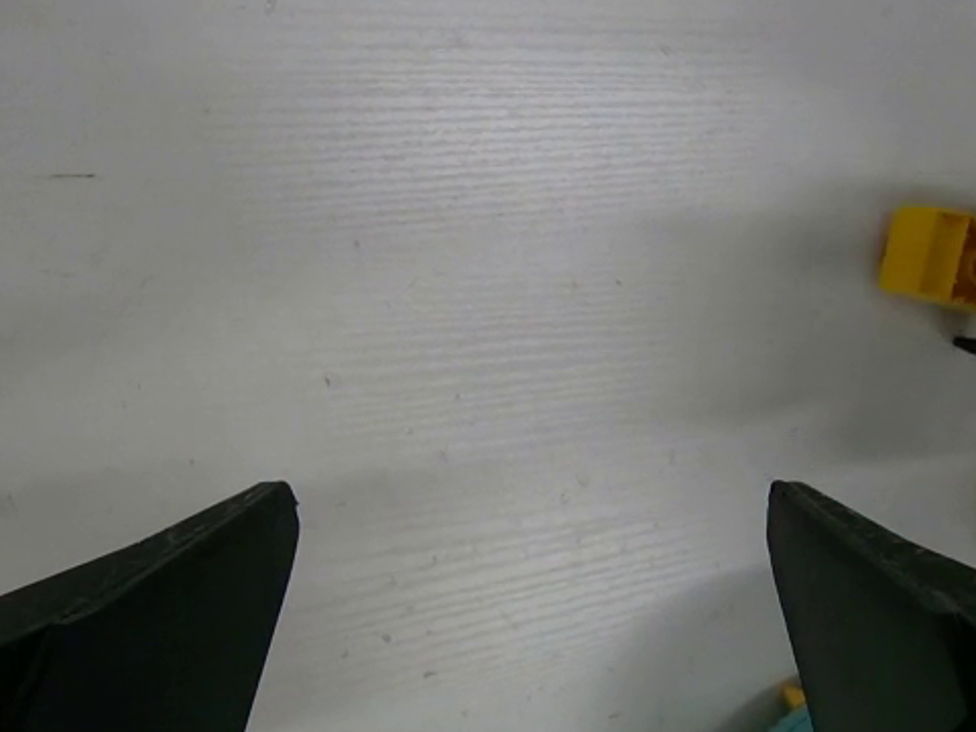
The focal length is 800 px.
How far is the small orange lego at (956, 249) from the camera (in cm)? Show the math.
Actual size ≈ 3.3 cm
Edge pixels: (943, 306), (966, 213)
Size in pixels = √((966 − 943)² + (306 − 213)²) = 96 px
Distance = focal length × actual size ÷ size in pixels = 800 × 3.3 ÷ 96 = 27.5 cm
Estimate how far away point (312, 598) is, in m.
0.243
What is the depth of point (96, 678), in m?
0.088
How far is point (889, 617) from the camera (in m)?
0.095
